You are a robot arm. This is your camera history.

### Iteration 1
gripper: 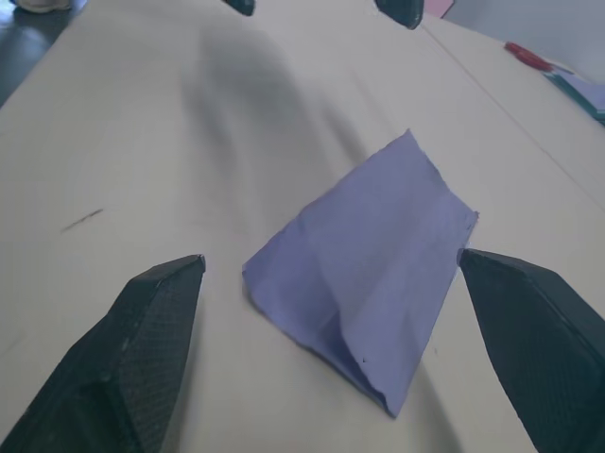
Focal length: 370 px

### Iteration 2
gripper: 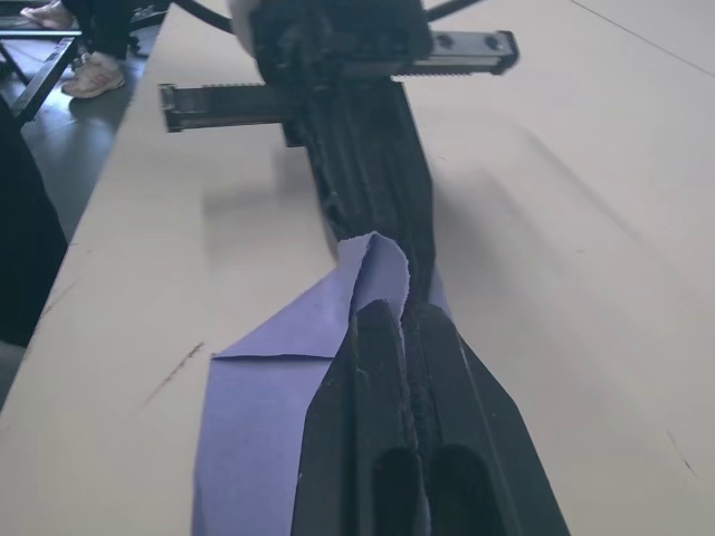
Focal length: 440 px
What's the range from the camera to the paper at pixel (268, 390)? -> 11.5 cm
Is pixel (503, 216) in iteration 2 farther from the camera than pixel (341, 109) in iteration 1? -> no
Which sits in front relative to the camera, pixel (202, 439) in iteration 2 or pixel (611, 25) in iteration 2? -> pixel (202, 439) in iteration 2
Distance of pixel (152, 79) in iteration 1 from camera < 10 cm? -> no
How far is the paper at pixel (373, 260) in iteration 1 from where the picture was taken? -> 15.1 cm
